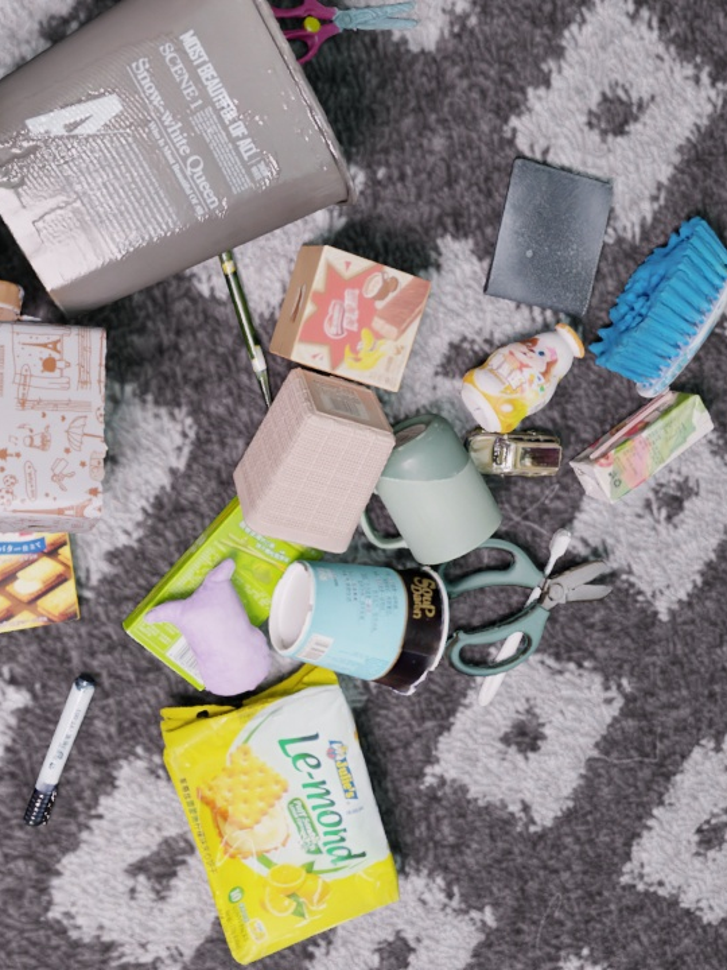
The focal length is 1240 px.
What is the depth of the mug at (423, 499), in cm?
104.4
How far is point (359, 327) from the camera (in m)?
0.954
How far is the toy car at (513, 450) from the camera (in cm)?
108.6
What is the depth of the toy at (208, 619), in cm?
99.8
